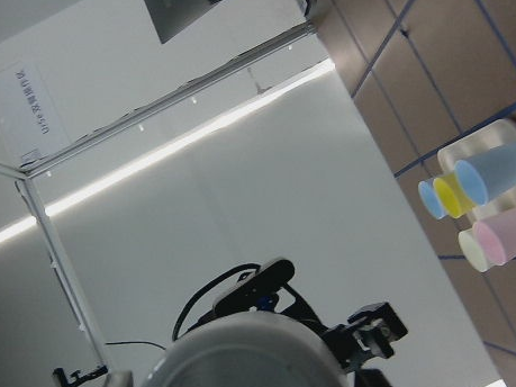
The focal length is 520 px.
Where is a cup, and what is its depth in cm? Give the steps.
Position in the image: (492, 171)
Endpoints: (484, 152), (506, 189)
Size in pixels = sqrt((506 - 484)**2 + (189 - 152)**2) = 43 px
Actual size ~ 6.2 cm
Depth = focal length * actual size / size in pixels = 520 * 6.2 / 43 = 75.0 cm
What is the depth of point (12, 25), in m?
2.72
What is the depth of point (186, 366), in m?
0.14
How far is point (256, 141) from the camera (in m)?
2.49
